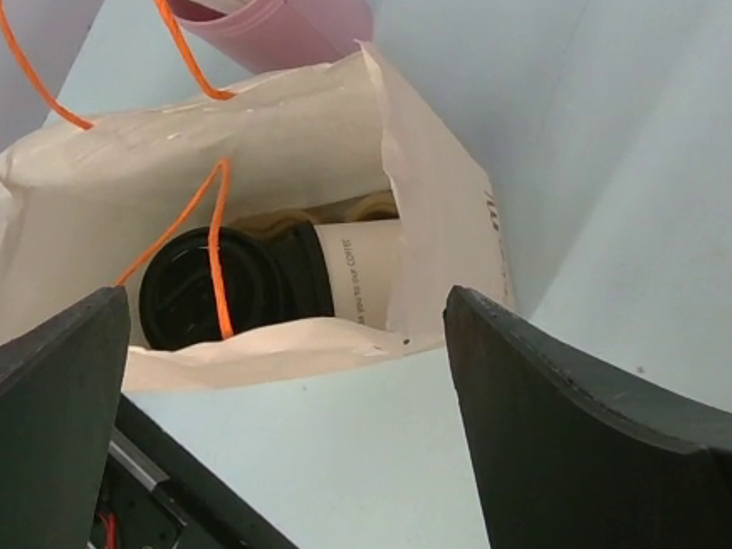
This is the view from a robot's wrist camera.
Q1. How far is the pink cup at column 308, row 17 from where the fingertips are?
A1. About 13.0 in.

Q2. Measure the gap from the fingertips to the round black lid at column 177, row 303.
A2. Close to 9.5 in.

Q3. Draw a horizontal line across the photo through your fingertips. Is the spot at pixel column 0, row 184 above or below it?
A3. In the photo, the spot at pixel column 0, row 184 is above the fingertips.

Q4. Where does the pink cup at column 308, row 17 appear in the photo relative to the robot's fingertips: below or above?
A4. The pink cup at column 308, row 17 appears above the robot's fingertips in the photo.

